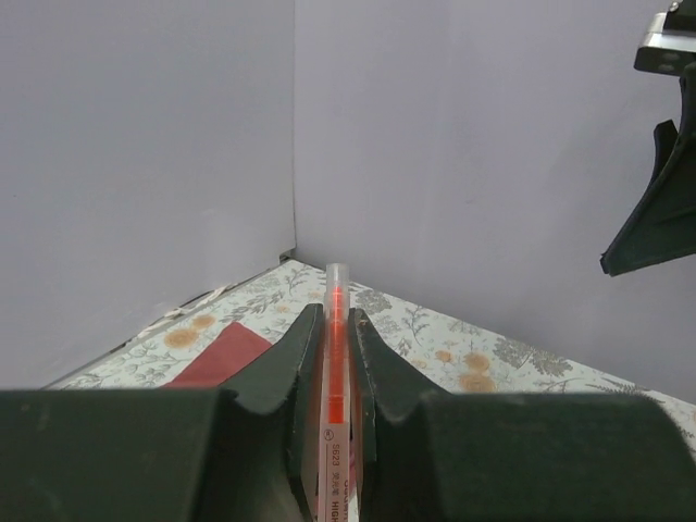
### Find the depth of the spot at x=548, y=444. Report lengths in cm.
3.1cm

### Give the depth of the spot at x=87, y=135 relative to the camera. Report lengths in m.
0.441m

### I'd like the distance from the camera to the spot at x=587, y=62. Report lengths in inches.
17.4in

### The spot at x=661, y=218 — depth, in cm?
24.7cm

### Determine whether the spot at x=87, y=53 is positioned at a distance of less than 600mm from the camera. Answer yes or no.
Yes

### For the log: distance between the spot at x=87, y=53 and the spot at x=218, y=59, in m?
0.167m

